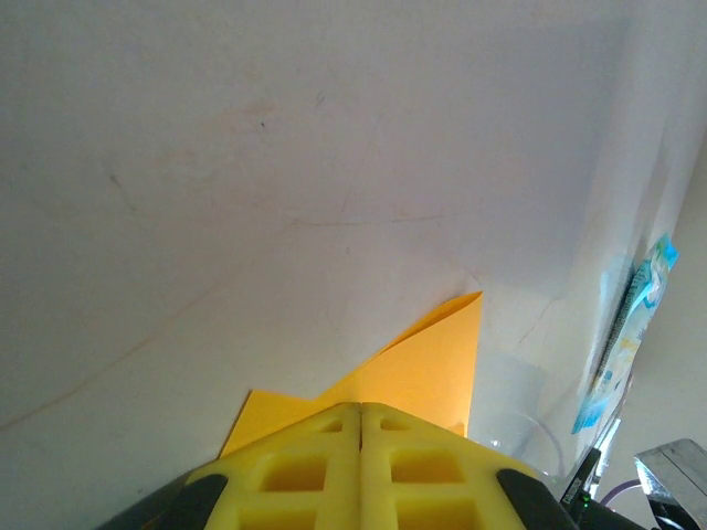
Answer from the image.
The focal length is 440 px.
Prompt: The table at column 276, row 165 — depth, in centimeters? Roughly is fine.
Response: approx. 6 cm

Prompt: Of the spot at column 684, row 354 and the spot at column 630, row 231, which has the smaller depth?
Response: the spot at column 630, row 231

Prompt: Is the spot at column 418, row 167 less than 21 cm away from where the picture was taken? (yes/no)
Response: yes

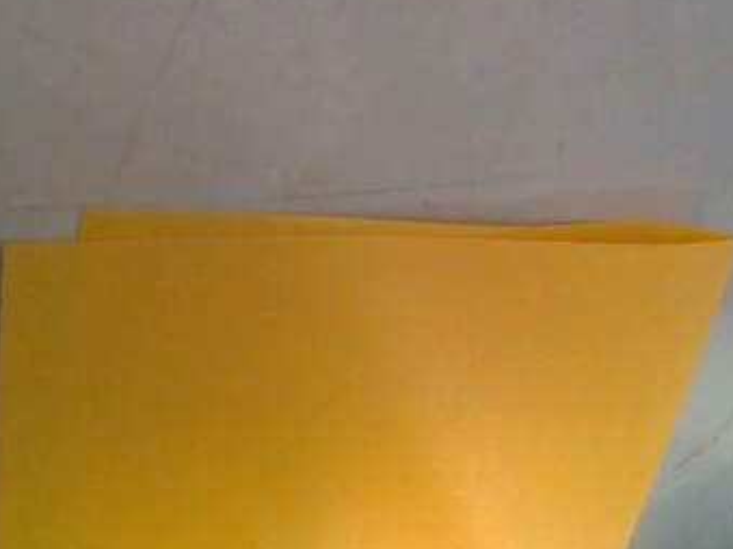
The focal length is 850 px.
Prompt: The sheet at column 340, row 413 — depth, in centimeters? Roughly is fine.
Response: approx. 8 cm

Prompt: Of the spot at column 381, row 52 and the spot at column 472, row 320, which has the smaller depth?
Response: the spot at column 381, row 52

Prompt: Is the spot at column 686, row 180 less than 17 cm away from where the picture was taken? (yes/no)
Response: yes

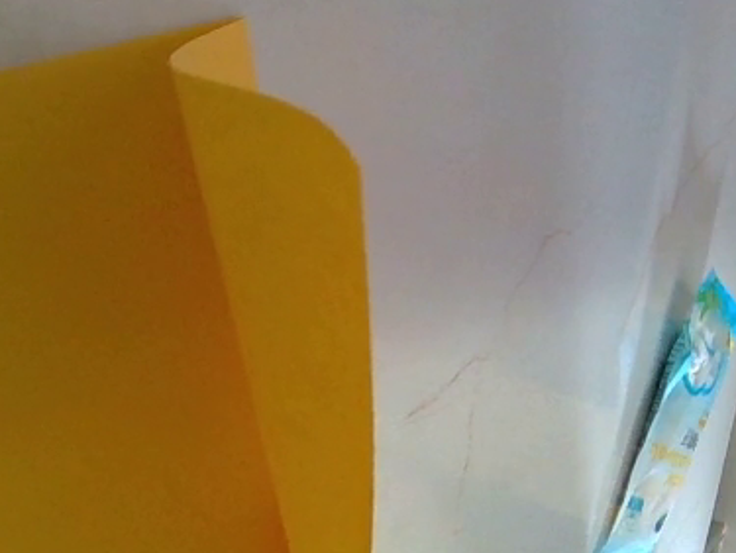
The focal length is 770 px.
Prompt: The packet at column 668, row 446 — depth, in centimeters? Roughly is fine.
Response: approx. 39 cm

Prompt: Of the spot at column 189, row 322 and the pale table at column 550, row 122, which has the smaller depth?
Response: the spot at column 189, row 322

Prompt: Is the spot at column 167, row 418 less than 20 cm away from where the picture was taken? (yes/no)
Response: yes

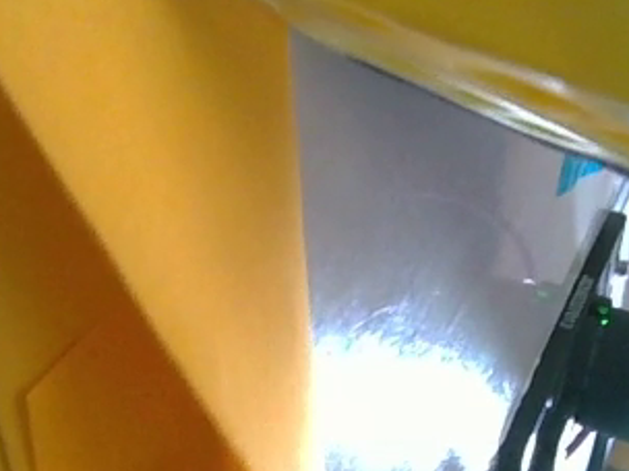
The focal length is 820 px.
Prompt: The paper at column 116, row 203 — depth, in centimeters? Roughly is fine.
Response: approx. 7 cm

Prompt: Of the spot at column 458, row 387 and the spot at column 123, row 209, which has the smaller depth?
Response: the spot at column 123, row 209

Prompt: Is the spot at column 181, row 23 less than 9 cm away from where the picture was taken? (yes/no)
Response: yes

